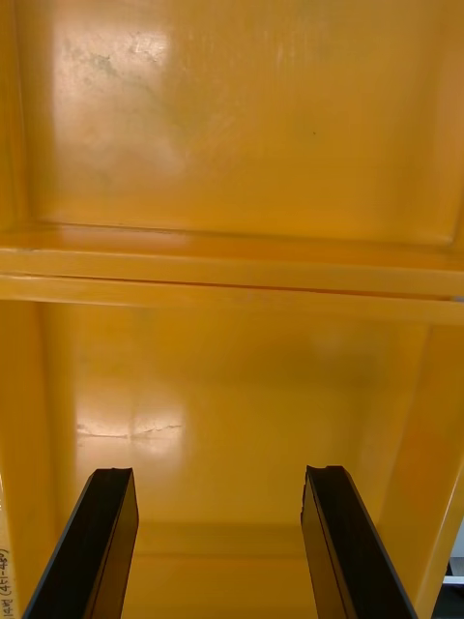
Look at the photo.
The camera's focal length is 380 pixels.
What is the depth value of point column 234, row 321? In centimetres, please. Close to 28.7 centimetres.
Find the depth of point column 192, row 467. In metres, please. That's 0.327 metres.
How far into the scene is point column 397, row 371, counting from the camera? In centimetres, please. Roughly 30.6 centimetres from the viewpoint.
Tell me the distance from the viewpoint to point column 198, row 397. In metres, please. I'd say 0.306 metres.
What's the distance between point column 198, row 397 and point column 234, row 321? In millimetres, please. 71 millimetres or so.
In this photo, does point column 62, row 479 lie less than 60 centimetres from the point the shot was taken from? yes
